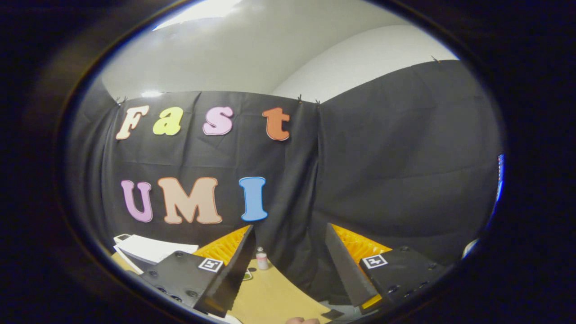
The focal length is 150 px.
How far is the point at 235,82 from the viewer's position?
5.882ft

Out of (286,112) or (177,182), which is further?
(286,112)

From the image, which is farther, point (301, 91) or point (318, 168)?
point (301, 91)

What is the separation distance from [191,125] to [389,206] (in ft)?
4.045

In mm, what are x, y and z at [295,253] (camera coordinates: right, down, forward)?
(55, 768, 912)

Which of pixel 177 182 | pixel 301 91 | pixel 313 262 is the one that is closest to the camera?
pixel 177 182

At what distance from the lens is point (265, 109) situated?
989mm

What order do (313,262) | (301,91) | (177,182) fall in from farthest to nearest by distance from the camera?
(301,91), (313,262), (177,182)

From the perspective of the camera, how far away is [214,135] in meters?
0.808

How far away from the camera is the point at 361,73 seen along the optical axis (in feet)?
2.664

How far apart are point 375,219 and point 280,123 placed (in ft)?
3.044

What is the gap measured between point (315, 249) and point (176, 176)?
1.090 meters

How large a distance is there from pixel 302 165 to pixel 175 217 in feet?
3.057

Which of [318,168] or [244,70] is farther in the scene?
[244,70]

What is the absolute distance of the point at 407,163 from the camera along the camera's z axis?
1.630 feet

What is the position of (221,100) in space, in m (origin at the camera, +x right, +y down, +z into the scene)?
(-0.483, -0.528, 0.856)

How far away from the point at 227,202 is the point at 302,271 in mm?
818

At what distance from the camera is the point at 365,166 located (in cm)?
70.7

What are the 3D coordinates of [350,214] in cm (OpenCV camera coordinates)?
(35.2, 31.9, 72.7)

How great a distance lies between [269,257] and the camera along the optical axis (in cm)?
82.1

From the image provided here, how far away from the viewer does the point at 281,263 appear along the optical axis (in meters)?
0.840

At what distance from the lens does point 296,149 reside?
1.036 m

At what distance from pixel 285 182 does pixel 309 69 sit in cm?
156.1
